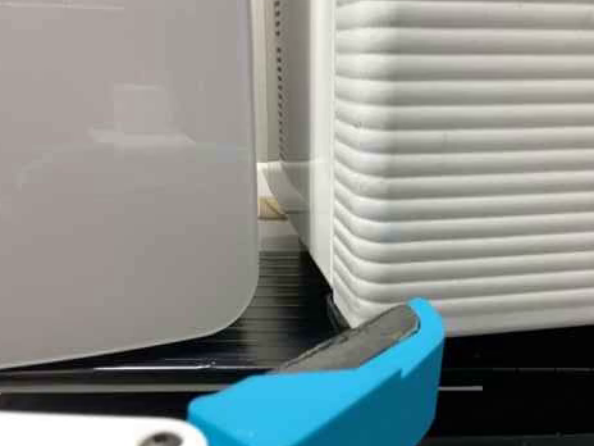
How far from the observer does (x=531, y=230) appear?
7.63 inches

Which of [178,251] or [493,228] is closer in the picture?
[493,228]

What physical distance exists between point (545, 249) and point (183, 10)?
15.2 centimetres

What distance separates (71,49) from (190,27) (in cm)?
4.1

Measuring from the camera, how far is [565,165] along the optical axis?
186 millimetres

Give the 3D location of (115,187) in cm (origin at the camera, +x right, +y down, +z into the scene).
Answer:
(-6.9, -1.3, 22.9)

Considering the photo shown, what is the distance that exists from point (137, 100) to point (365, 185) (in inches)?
3.60

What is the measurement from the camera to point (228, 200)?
238mm

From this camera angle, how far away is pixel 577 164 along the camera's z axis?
0.612 ft

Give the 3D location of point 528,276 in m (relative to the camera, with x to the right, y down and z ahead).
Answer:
(0.082, 0.019, 0.199)

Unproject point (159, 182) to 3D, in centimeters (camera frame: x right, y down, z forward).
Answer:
(-5.4, -1.6, 23.1)

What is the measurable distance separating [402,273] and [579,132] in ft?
0.241

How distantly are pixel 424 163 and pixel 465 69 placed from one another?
0.031 meters

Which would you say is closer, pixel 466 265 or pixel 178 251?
pixel 466 265

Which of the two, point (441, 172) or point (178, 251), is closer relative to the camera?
point (441, 172)

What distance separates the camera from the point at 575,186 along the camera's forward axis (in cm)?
18.9

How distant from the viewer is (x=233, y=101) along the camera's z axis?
0.224 m

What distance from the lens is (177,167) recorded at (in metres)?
0.230

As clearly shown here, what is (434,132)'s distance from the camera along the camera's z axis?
18.1cm

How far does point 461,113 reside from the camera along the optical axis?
179 mm

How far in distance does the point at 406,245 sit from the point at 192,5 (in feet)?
0.369
